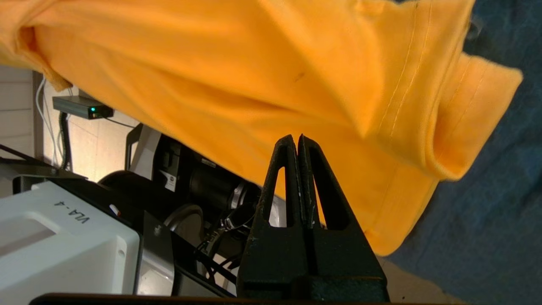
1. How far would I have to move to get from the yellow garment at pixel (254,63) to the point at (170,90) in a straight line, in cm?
A string stretched from the yellow garment at pixel (254,63) to the point at (170,90) would measure 8cm.
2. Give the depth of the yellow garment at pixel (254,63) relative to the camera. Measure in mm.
The estimated depth of the yellow garment at pixel (254,63) from the camera is 169mm.
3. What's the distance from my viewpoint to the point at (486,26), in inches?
From the lens, the point at (486,26) is about 5in away.
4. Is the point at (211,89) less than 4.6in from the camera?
No.
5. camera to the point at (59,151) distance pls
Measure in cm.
Measured from the camera, the point at (59,151) is 135cm away.
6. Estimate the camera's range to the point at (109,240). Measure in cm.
The distance from the camera to the point at (109,240) is 35cm.
